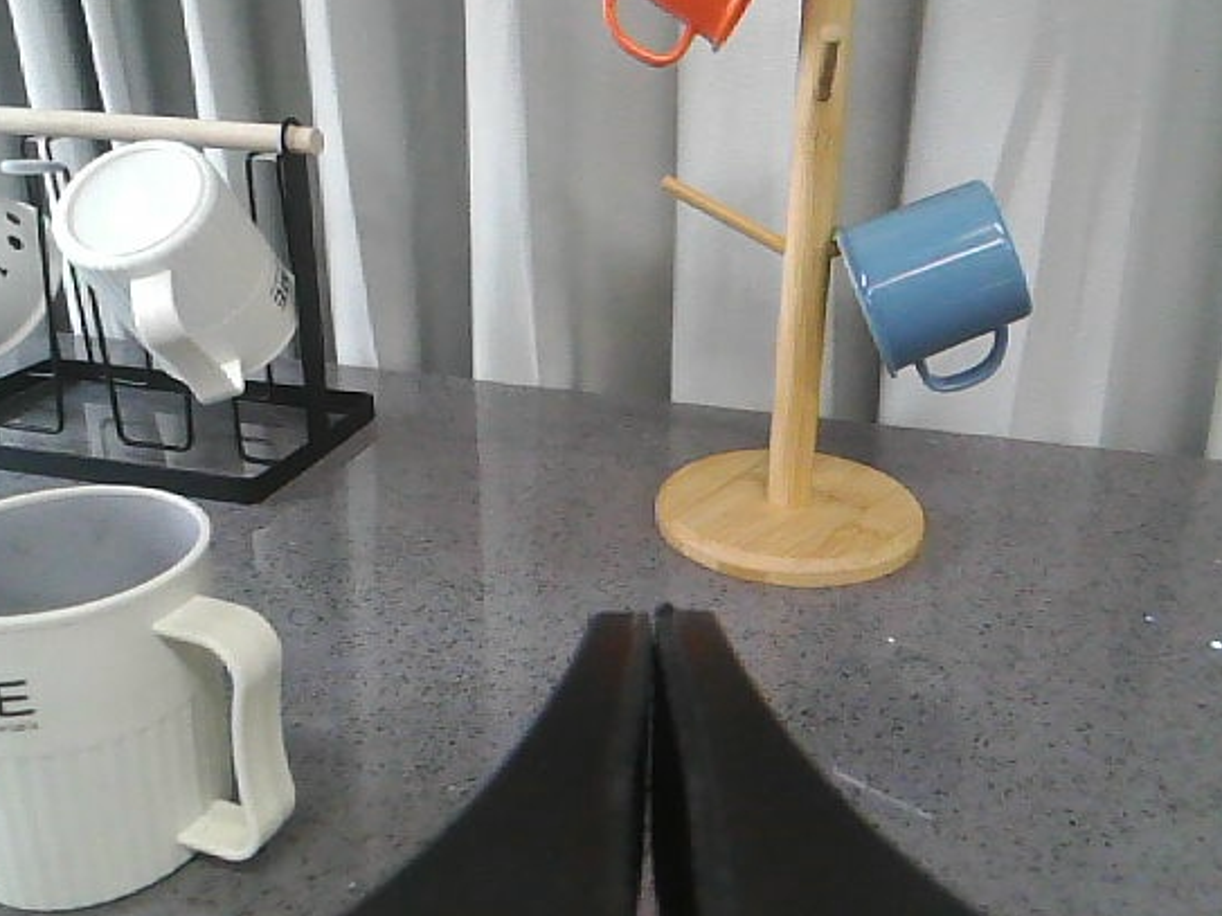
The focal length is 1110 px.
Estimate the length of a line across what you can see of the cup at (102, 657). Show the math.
Actual span: about 12.2 cm
Edges: (86, 486), (125, 894)
Apparent span = sqrt((125 - 86)^2 + (894 - 486)^2) = 410 px
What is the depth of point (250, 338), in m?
0.549
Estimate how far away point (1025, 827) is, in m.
0.360
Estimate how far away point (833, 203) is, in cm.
49.6
